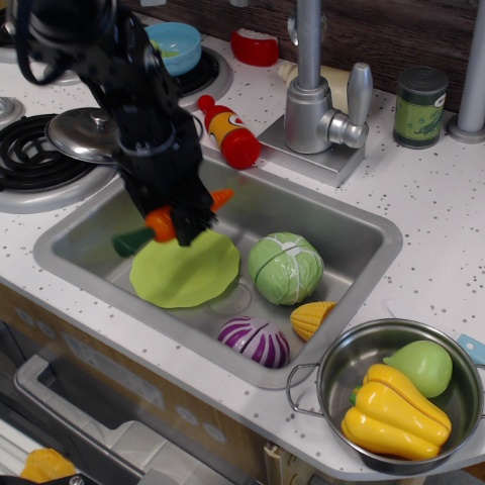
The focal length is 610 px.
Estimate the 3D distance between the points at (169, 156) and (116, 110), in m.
0.055
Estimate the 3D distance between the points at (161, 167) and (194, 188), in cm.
3.1
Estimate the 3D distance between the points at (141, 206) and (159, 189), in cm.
4.7
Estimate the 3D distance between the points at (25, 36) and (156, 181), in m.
0.155
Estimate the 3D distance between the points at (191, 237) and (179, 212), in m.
0.044
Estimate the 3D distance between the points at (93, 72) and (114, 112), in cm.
5.2
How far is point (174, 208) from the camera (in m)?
0.483
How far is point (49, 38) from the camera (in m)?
0.312
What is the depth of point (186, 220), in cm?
48.1
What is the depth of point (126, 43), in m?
0.357
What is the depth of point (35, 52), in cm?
33.8
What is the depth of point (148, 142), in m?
0.436
